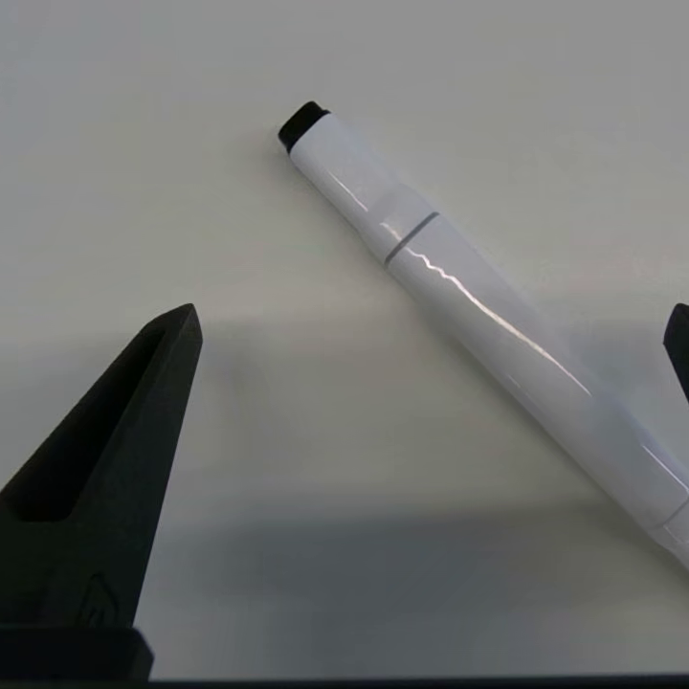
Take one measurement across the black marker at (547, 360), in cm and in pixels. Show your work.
Actual size ≈ 1.8 cm
Edges: (511, 396), (569, 339)
Apparent size = √((569 - 511)² + (396 - 339)²) = 81 px
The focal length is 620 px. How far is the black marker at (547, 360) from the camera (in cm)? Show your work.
Distance = focal length × actual size / apparent size = 620 × 1.8 / 81 = 13.8 cm
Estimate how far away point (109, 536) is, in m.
0.079
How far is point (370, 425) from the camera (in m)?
0.149
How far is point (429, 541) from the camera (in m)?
0.147
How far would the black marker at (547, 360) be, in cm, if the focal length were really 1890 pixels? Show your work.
Distance = focal length × actual size / apparent size = 1890 × 1.8 / 81 = 42.0 cm
